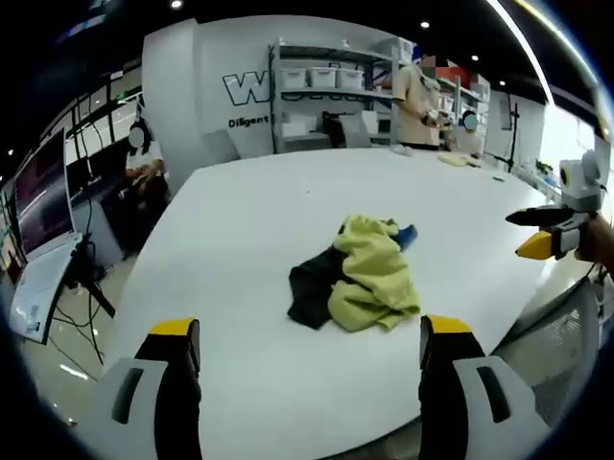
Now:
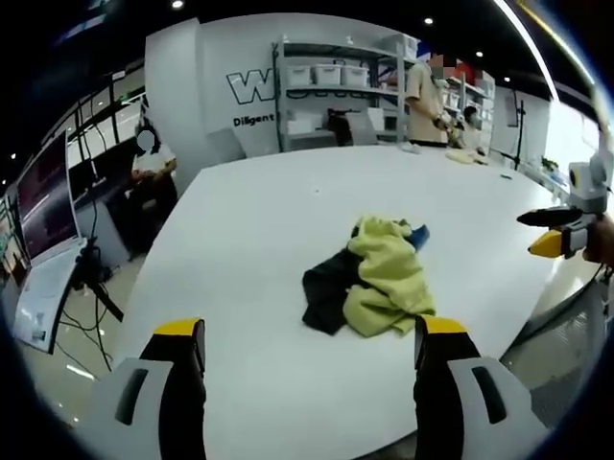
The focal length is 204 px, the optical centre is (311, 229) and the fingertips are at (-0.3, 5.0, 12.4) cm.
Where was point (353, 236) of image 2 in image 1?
[339, 233]
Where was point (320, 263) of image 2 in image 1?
[306, 260]
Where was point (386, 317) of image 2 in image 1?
[370, 313]
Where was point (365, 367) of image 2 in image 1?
[350, 362]
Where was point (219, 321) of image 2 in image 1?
[210, 318]
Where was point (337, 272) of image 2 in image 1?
[323, 270]
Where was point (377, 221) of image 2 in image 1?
[363, 220]
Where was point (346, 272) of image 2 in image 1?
[332, 269]
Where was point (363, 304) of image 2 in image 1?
[347, 299]
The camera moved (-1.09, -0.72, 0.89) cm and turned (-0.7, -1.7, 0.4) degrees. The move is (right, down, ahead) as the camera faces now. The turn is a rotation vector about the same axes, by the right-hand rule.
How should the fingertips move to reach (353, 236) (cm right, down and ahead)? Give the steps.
Match in image 1: (339, 233)
Lens distortion: small
Without the rotation = (339, 233) rotated by (0.7, 1.7, -0.4) degrees = (345, 230)
Shift in x = 345 - 353 = -8 px, too small to triangulate
Depth ≈ 36.1 cm
Right of the camera = (x - centre x) · depth / focal length = (353 - 311) · 36.1 / 204 = 7.4 cm
Down from the camera = (y - centre y) · depth / focal length = (236 - 229) · 36.1 / 204 = 1.2 cm
From the fingertips = (right, down, depth) - fingertips = (7.4, 1.2, 36.1) - (-0.3, 5.0, 12.4) = (7.7, -3.8, 23.7) cm
Between the fingers? no
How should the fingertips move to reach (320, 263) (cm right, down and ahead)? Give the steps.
Match in image 1: (306, 260)
Lens distortion: small
Without the rotation = (306, 260) rotated by (0.7, 1.7, -0.4) degrees = (312, 257)
Shift in x = 312 - 320 = -8 px, too small to triangulate
Depth ≈ 35.0 cm
Right of the camera = (x - centre x) · depth / focal length = (320 - 311) · 35.0 / 204 = 1.5 cm
Down from the camera = (y - centre y) · depth / focal length = (263 - 229) · 35.0 / 204 = 5.8 cm
From the fingertips = (right, down, depth) - fingertips = (1.5, 5.8, 35.0) - (-0.3, 5.0, 12.4) = (1.8, 0.8, 22.6) cm
Between the fingers? no
